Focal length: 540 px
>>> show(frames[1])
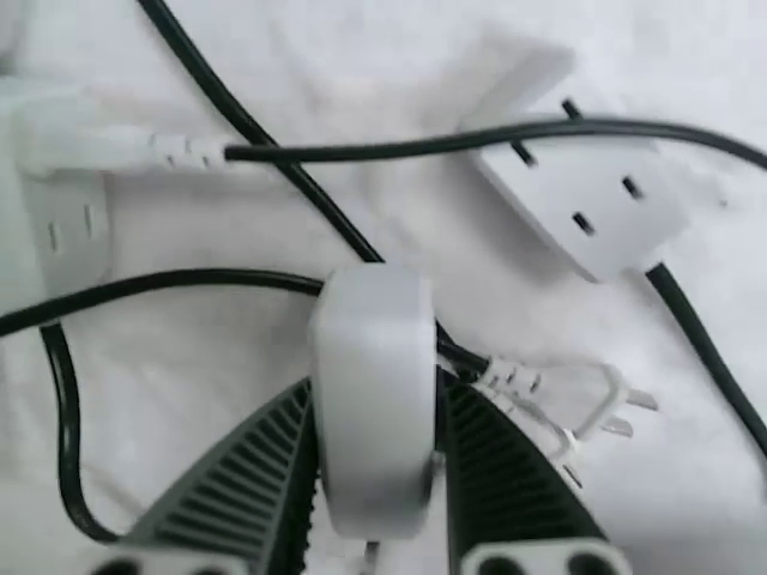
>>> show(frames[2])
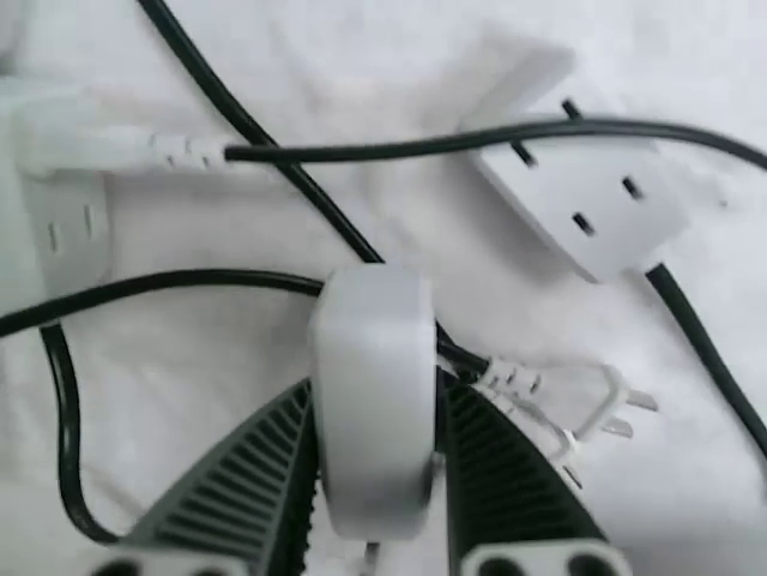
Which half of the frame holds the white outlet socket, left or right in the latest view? right
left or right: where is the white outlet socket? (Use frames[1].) right
